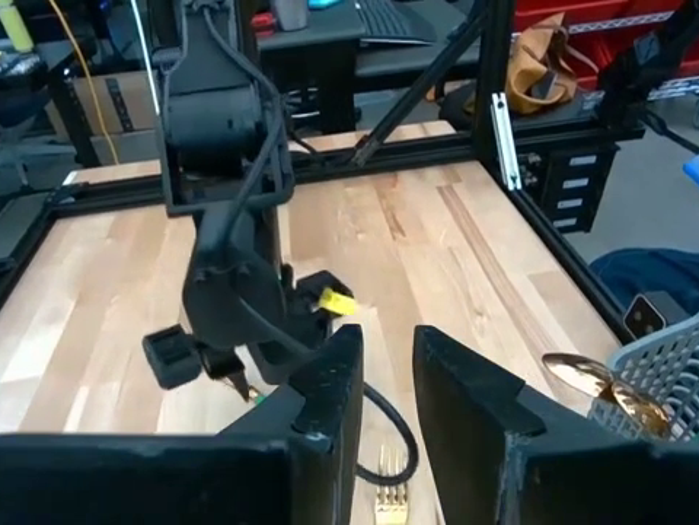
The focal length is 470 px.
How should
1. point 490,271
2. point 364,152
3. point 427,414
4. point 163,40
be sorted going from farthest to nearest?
point 163,40
point 364,152
point 490,271
point 427,414

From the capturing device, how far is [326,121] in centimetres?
113.2

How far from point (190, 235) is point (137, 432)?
329 millimetres

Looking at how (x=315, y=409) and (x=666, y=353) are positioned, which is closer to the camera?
(x=315, y=409)

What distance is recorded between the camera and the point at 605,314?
1.691ft

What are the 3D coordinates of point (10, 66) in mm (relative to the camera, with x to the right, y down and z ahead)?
(-1340, -775, 1811)

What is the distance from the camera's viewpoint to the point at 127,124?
10.735 feet

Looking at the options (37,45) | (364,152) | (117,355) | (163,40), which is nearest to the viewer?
(117,355)

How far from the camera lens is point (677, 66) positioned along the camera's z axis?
73.1cm

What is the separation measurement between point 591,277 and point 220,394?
0.439 meters

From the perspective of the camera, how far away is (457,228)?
0.665 meters

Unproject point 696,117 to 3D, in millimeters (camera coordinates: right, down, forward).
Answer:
(1807, -755, 2495)

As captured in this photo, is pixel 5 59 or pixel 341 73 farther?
pixel 5 59

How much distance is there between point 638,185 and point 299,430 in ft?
8.240

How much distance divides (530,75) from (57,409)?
156.2 cm

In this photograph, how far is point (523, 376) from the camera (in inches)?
18.19

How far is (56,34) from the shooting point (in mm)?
2347

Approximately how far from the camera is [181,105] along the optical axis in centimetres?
29.0

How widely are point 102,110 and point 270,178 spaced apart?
3.374 meters

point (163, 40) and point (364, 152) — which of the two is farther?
point (163, 40)

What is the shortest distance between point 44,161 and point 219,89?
341.2cm

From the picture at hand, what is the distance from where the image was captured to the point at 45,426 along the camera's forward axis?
0.452m

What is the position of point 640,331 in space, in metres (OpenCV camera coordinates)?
(0.284, 0.068, 0.466)
